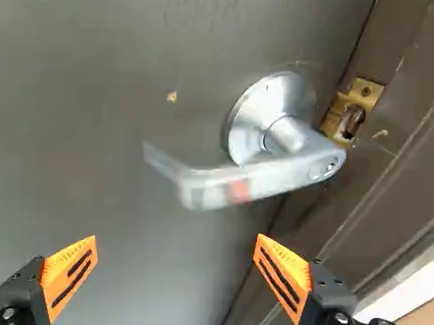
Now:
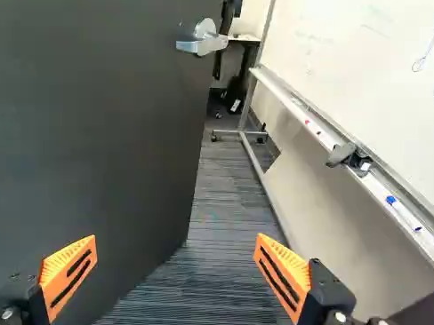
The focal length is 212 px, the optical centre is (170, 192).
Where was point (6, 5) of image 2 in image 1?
out of view
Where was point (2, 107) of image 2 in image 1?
out of view
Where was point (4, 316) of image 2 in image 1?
on the gripper
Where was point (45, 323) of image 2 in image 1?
on the gripper
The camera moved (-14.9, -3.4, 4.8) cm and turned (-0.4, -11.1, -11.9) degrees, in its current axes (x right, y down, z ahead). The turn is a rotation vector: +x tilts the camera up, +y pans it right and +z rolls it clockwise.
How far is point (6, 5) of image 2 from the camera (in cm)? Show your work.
In image 1: out of view, so can't triangulate
Depth by eye ≈ 28.9 cm
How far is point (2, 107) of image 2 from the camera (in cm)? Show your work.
In image 1: out of view, so can't triangulate
Depth by eye ≈ 34.6 cm
